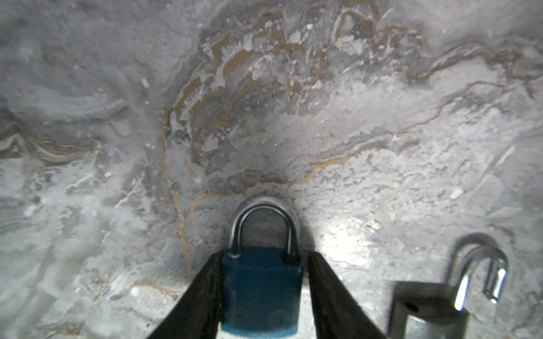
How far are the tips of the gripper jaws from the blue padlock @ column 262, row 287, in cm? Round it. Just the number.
1
